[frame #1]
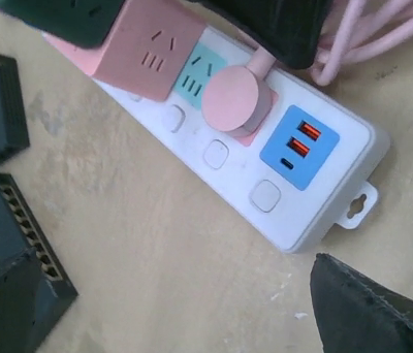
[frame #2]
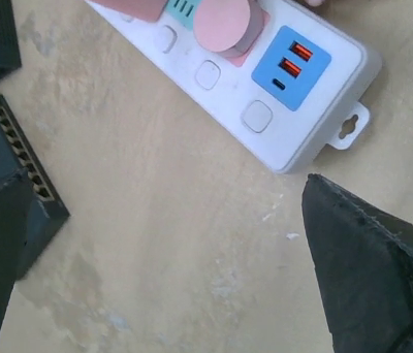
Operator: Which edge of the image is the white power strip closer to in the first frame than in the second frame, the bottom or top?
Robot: Bottom
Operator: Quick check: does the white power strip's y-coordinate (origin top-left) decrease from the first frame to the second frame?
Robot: Yes
